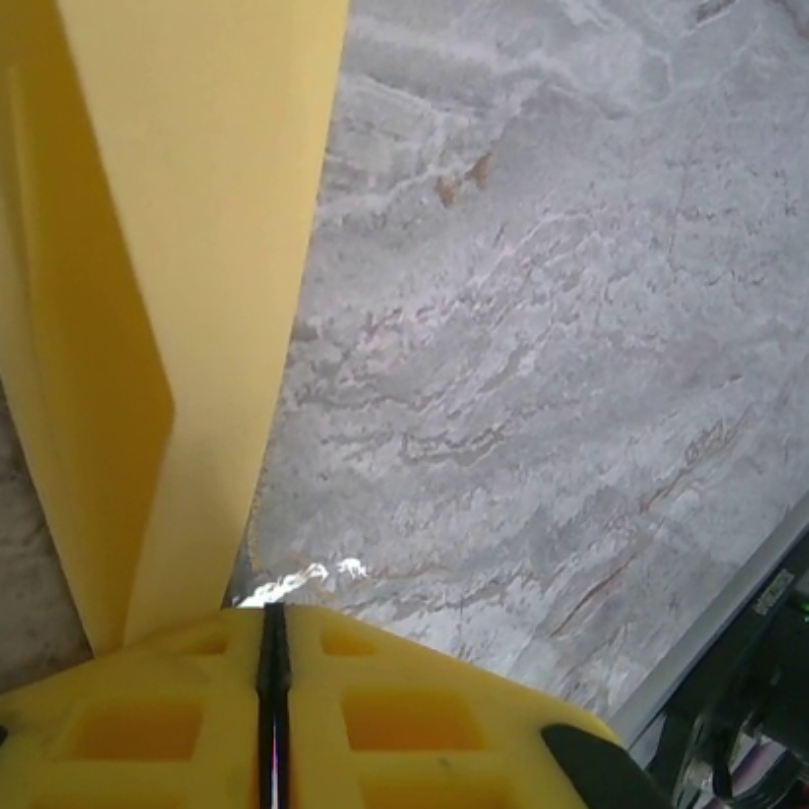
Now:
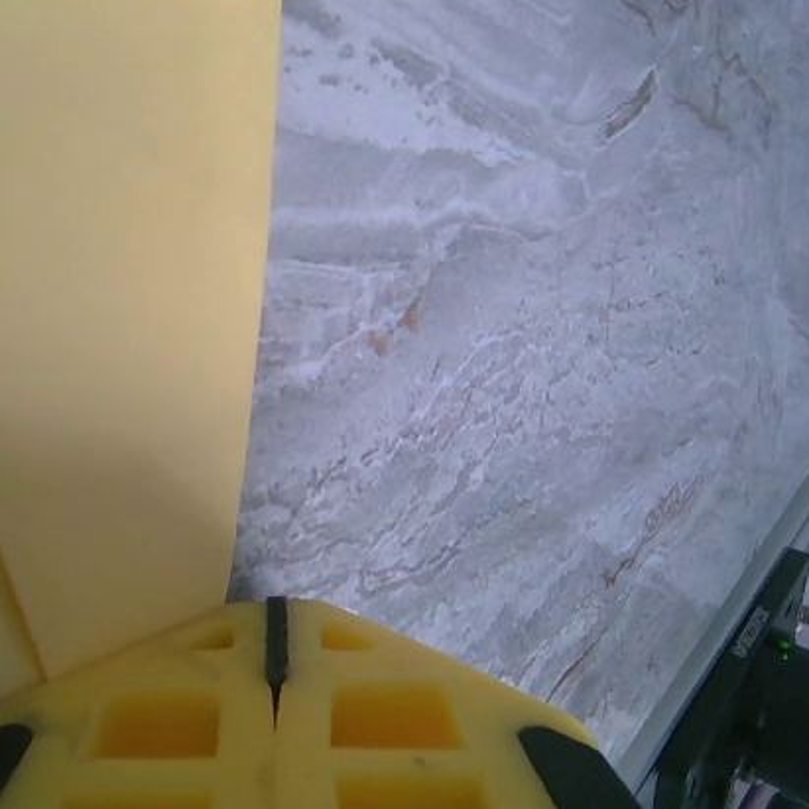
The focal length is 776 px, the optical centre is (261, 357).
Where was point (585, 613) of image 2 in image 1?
[617, 534]
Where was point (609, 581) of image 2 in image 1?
[643, 506]
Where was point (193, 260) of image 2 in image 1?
[271, 41]
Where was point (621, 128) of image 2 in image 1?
[712, 14]
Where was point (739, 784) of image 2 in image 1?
[745, 738]
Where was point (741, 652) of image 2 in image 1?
[761, 610]
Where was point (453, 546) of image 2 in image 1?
[497, 430]
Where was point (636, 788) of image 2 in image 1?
[644, 727]
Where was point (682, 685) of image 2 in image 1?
[699, 633]
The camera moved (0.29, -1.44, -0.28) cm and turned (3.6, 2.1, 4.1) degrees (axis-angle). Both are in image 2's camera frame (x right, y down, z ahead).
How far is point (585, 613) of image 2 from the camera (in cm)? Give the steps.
Match in image 1: (617, 534)
Lens distortion: small
Without the rotation = (617, 534) rotated by (-3.6, -2.1, -4.1) degrees = (602, 558)
Shift in y = 558 - 613 = -55 px
Pixels from centre = 558 - 357 = 201 px
Depth = (focal length · move down - pixels from centre · move ahead) / shift = (776 · (-1.44) - 201 · (-0.28)) / (-55) = (-1117.44 - (-56.28)) / (-55) = -1061.16 / (-55) = 19.3 cm
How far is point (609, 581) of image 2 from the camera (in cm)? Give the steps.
Match in image 1: (643, 506)
Lens distortion: small
Without the rotation = (643, 506) rotated by (-3.6, -2.1, -4.1) degrees = (624, 527)
Shift in y = 527 - 581 = -54 px
Pixels from centre = 527 - 357 = 170 px
Depth = (focal length · move down - pixels from centre · move ahead) / shift = (776 · (-1.44) - 170 · (-0.28)) / (-54) = (-1117.44 - (-47.6)) / (-54) = -1069.84 / (-54) = 19.8 cm
